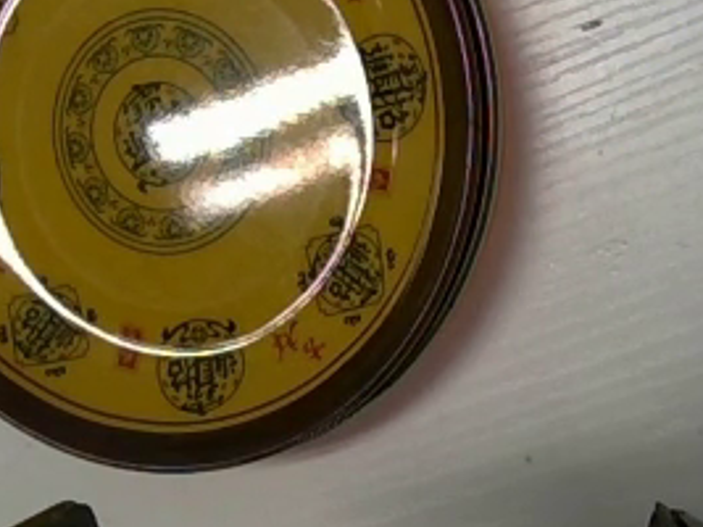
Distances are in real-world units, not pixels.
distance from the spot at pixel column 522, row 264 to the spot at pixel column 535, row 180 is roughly 2 centimeters
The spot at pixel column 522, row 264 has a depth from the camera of 24 centimeters.
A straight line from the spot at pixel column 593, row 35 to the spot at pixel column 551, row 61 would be 1 centimeter long.
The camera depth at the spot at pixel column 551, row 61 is 23 centimeters.
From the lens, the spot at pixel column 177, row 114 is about 25 centimeters away.
